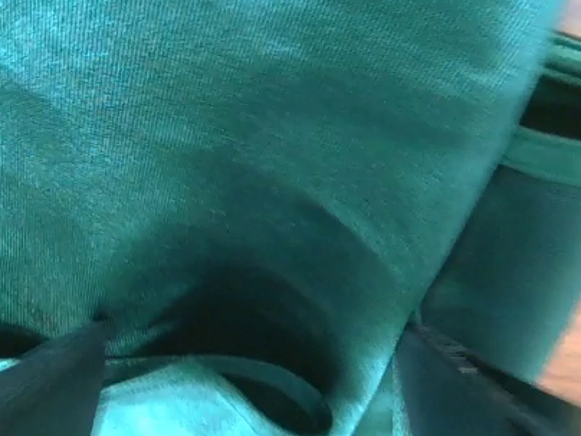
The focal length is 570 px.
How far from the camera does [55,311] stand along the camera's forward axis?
140mm

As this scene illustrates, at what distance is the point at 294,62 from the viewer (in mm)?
108

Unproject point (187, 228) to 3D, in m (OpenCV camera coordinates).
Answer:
(-0.023, 0.002, 0.128)

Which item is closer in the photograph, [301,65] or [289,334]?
[301,65]

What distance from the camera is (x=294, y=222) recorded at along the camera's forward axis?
0.415 feet

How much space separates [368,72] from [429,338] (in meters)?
0.061

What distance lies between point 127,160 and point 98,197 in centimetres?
1.2

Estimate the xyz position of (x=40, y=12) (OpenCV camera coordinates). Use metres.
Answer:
(-0.046, -0.037, 0.103)

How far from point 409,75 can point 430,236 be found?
36mm

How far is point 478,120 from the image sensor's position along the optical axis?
11.0 centimetres

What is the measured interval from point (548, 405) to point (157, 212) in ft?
0.280

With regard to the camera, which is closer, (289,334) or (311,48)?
(311,48)

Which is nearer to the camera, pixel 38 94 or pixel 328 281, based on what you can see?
pixel 38 94

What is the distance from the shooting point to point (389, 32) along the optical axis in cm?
10.4

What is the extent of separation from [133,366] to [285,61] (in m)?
0.086

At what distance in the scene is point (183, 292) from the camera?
13.7 cm

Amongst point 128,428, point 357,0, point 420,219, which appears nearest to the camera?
point 357,0

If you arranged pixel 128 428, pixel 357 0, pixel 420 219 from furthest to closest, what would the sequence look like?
1. pixel 128 428
2. pixel 420 219
3. pixel 357 0

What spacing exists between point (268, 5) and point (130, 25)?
2.6cm

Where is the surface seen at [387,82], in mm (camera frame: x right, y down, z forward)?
(18, -25, 108)

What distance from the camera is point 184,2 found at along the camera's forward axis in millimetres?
103

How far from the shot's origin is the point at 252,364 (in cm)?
14.1

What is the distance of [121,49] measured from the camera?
0.107 metres
